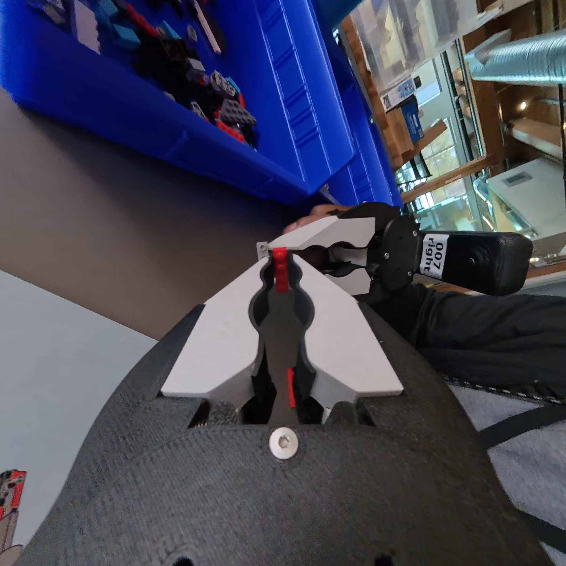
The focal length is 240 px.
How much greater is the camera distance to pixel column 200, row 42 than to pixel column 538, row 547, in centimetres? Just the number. 20.3
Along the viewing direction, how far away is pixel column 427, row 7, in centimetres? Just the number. 110.5
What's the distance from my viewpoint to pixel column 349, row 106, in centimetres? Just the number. 44.4
